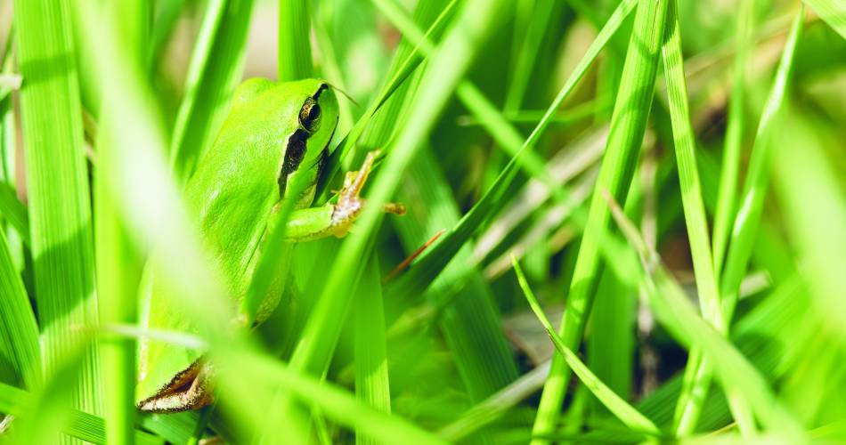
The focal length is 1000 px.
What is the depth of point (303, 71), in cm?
11.8
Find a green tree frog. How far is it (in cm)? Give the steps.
Pixel: (245, 217)
Opposite edges: (146, 409), (320, 81)
Apparent size = √((320 − 146)² + (409 − 81)²) = 371 px
Real size ≈ 4.4 cm
Distance = focal length × real size ÷ apparent size = 1000 × 4.4 ÷ 371 = 11.9 cm
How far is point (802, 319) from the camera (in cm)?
10.3
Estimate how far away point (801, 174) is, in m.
0.11
